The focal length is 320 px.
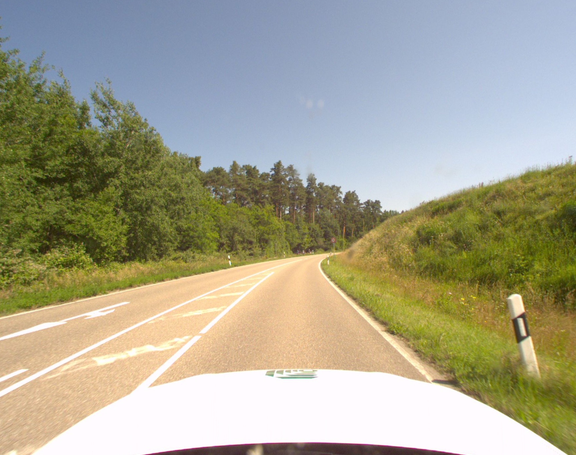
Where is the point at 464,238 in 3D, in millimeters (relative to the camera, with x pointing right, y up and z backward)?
(10024, -634, -18274)

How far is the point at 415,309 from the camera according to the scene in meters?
7.55

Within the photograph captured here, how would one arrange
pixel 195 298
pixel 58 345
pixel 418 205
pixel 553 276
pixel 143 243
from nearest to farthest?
pixel 58 345 < pixel 195 298 < pixel 553 276 < pixel 143 243 < pixel 418 205

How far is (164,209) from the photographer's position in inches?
1145

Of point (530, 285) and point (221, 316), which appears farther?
point (530, 285)

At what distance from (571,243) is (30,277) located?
2188cm

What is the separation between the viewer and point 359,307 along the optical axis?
8.39 m

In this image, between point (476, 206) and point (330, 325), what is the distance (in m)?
18.8

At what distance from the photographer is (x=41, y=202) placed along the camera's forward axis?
68.8ft

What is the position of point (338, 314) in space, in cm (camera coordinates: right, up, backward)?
(121, -205, -754)

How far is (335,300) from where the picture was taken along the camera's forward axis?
9.47 m

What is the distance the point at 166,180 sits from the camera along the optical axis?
32.2 metres

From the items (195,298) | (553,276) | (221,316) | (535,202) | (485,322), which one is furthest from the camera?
(535,202)

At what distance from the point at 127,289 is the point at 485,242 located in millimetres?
17212

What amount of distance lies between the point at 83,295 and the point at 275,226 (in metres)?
47.3

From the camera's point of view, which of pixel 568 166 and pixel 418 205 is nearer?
pixel 568 166

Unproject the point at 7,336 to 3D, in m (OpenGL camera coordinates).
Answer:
(-5.17, -1.98, -5.74)

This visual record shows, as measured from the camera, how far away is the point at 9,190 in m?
12.9

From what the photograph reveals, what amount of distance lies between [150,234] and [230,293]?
16813 millimetres

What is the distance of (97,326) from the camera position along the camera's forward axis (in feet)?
20.9

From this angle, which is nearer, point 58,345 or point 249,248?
point 58,345

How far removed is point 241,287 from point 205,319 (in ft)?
19.4

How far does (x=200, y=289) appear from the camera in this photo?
12.3m
